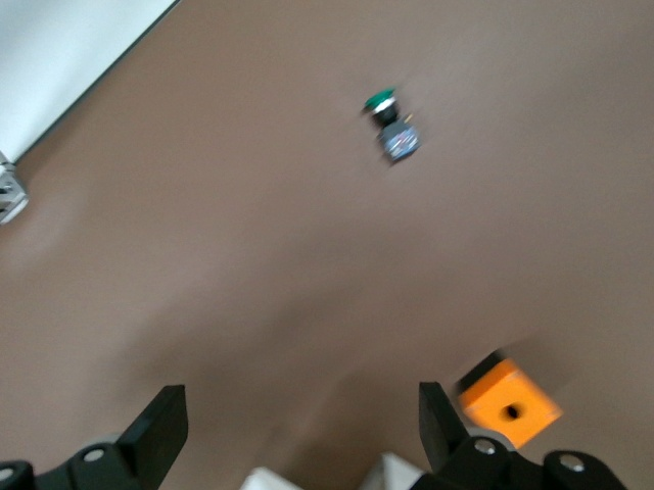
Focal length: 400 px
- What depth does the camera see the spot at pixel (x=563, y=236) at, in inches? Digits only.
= 19.2
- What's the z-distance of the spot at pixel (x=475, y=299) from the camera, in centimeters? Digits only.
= 51.2
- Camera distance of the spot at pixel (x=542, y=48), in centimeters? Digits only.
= 45.7
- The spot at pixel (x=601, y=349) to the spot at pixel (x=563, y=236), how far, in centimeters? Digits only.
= 15.9
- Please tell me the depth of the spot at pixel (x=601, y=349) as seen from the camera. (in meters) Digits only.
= 0.505
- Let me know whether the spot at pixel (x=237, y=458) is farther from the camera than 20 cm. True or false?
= true
